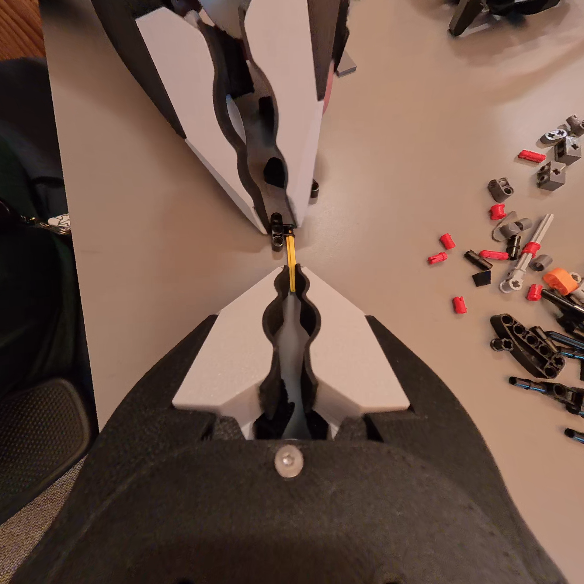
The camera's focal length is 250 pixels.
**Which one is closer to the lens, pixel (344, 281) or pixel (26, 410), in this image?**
pixel (344, 281)

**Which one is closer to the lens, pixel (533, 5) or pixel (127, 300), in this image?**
pixel (127, 300)

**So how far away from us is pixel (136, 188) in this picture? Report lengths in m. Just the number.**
0.17

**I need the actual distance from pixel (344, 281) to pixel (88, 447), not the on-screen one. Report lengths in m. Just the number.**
0.23

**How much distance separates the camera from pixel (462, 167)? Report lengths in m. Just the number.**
0.17

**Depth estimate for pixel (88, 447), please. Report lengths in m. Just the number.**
0.19

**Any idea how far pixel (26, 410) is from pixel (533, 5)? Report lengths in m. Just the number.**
0.50

